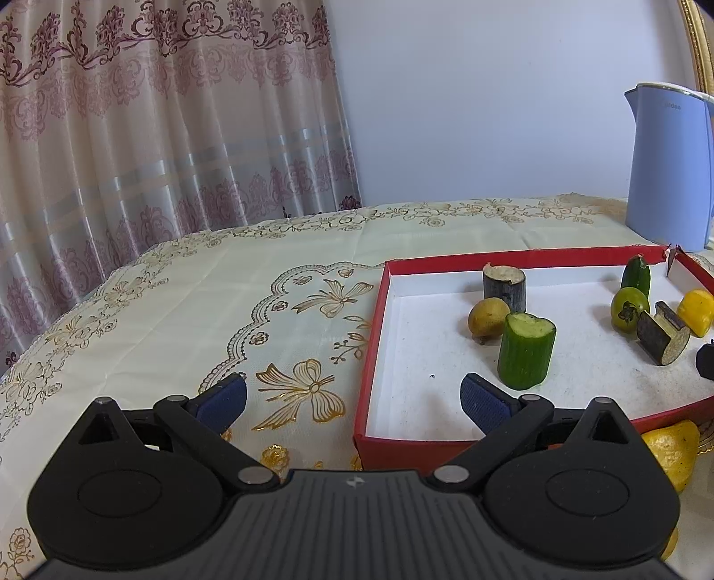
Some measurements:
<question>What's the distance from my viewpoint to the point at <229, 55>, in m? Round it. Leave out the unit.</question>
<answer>0.72</answer>
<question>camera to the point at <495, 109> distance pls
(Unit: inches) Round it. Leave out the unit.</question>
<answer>36</answer>
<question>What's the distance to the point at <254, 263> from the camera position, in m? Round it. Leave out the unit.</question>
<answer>0.43</answer>
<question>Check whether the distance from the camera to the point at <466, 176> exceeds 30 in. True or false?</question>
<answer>True</answer>
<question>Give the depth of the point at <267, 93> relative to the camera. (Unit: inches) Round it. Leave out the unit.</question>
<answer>36</answer>
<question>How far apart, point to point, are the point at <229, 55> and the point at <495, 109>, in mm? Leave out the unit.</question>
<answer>845</answer>
